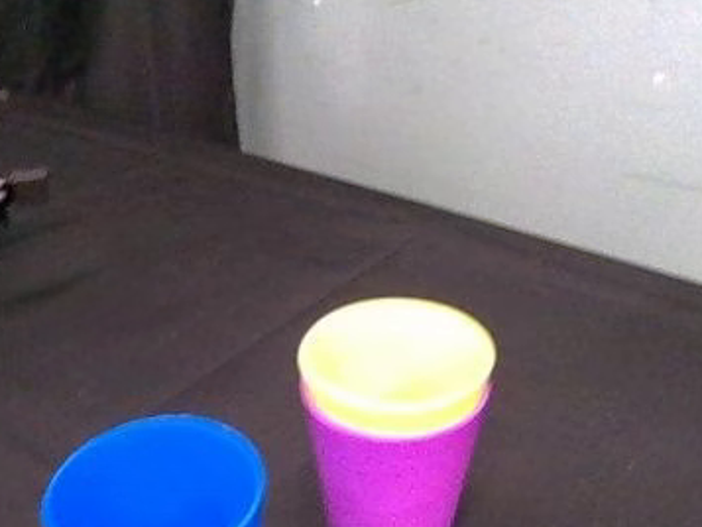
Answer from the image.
1. Quick one: is the yellow-green cup near 388,364 under 3 cm wide?
No
2. I'd like to know the distance between the yellow-green cup near 388,364 and the blue cup near 152,508. (in cm)
The distance is about 9.4 cm.
3. i need the depth for the blue cup near 152,508
(in cm)
26.5 cm.
